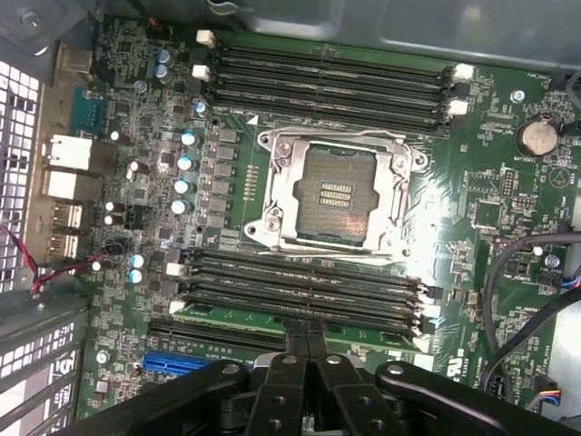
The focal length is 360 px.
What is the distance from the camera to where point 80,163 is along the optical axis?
194mm

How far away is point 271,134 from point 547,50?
0.521ft

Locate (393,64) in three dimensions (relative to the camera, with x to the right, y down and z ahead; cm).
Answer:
(6.2, -9.5, 21.4)

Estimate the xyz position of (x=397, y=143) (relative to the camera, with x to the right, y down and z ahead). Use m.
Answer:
(0.064, -0.047, 0.212)

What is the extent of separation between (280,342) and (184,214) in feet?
0.323

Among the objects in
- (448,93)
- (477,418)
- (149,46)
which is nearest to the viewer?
(477,418)

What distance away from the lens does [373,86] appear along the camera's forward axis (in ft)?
0.704

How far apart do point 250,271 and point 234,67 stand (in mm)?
125

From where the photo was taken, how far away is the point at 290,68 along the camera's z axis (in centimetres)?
21.6

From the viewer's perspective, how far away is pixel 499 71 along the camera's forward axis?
0.214 m

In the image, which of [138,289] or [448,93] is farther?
[138,289]

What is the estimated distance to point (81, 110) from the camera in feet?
0.701

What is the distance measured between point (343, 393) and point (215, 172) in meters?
0.164

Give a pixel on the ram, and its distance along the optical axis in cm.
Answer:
(300, 302), 21.8 cm

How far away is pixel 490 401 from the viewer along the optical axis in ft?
0.270

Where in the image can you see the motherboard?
(472, 208)

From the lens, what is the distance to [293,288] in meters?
0.218

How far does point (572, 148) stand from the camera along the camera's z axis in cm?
21.3
